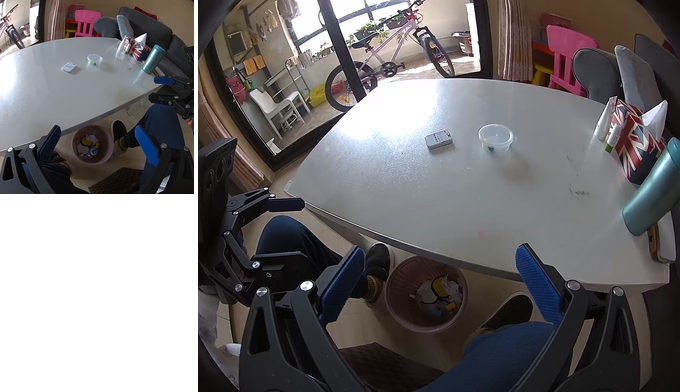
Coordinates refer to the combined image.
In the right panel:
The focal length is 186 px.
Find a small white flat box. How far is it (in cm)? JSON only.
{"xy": [439, 139], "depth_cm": 33.2}
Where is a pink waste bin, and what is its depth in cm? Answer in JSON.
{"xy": [422, 325], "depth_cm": 41.6}
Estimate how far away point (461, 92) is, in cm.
45.1
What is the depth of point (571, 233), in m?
0.20
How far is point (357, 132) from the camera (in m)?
0.43
